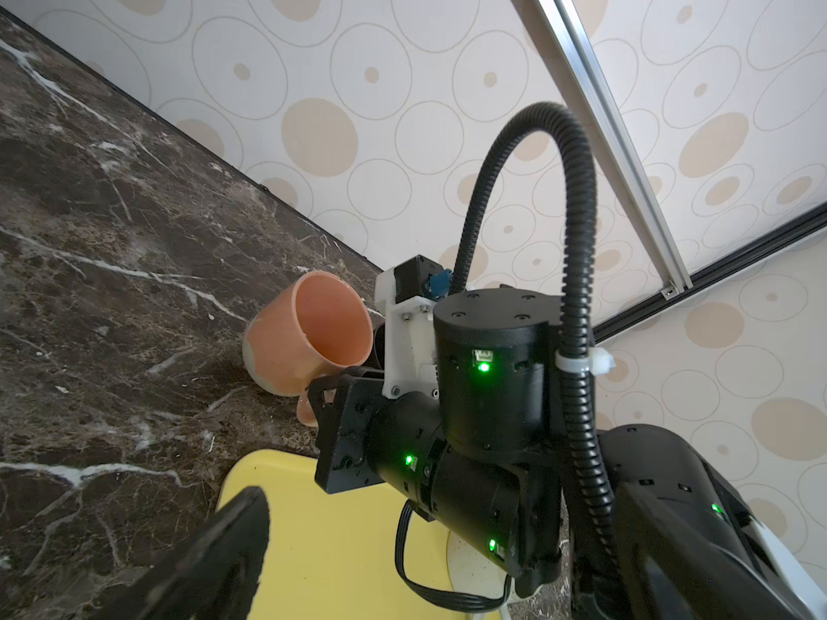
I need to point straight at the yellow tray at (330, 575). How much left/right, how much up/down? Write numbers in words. Left: ninety-nine millimetres; down: two hundred fifty-five millimetres.
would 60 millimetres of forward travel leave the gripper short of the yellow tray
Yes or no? Yes.
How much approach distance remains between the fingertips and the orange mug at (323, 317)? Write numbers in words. Two hundred fifty-five millimetres.
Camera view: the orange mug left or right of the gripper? Left.
